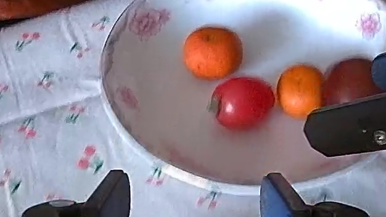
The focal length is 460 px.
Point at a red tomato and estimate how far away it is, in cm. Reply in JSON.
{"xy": [243, 102], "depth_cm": 23.9}
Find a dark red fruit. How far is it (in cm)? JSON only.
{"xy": [347, 80], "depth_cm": 21.3}
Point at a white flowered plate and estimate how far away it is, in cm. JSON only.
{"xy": [167, 12], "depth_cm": 30.6}
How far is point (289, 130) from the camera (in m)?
0.249
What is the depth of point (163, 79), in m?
0.278
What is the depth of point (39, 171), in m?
0.246
